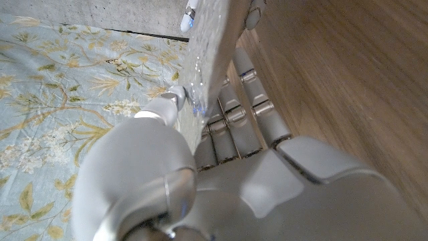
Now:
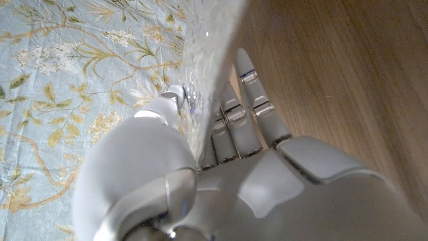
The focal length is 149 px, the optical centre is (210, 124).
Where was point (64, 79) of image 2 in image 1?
[50, 174]
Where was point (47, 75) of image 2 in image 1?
[30, 174]
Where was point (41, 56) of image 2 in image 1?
[29, 149]
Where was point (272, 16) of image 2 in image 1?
[307, 74]
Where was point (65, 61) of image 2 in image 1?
[55, 150]
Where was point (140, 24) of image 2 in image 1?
[145, 88]
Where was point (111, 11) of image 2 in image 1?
[115, 81]
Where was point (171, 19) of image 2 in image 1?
[177, 76]
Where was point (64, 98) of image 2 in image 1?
[44, 203]
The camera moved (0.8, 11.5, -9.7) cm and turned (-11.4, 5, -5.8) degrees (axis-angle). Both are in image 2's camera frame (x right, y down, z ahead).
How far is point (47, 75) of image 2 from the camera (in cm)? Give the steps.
In image 1: (30, 174)
Lens distortion: small, but non-square pixels can throw off triangulation
Estimated depth ≈ 40.0 cm
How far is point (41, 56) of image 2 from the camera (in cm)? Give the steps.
In image 1: (29, 149)
Lens distortion: small, but non-square pixels can throw off triangulation
Estimated depth ≈ 41.3 cm
